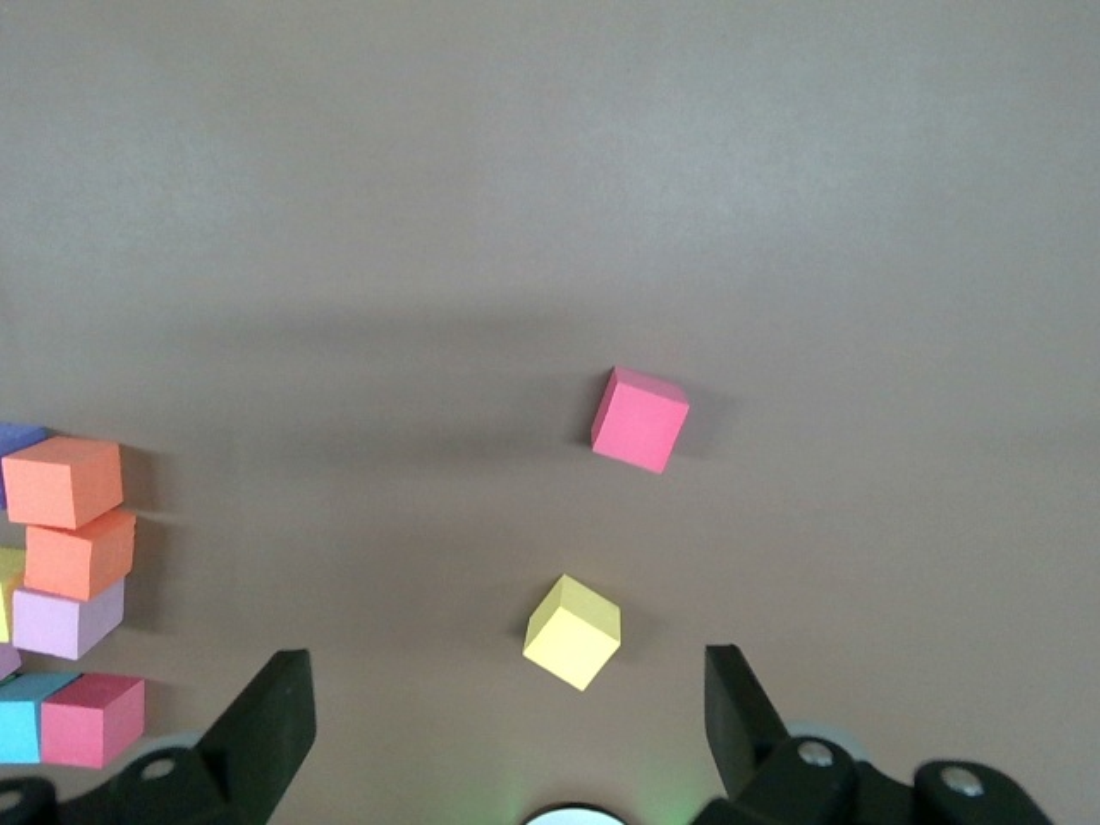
[request] If this photo were flipped horizontally, which side would the purple block at pixel (55, 626) be on, right or left?
[reply] Right
[request] If the purple block at pixel (55, 626) stays put and the yellow block at pixel (574, 631) is nudged so they touch, which way is the yellow block at pixel (574, 631) nudged, right or left, as the camera sees it?
[reply] Left
[request] Viewing this photo the right way up, on which side of the pink block at pixel (643, 408) does the orange block at pixel (62, 482) appear: right or left?
[reply] Left
[request] If a finger tracing straight across the picture must touch the orange block at pixel (62, 482) before the pink block at pixel (643, 408), does it start from the left or right?
[reply] Left
[request] Printing this photo line by line beginning at the top, would the orange block at pixel (62, 482) start printing later than the purple block at pixel (55, 626)?
[reply] No
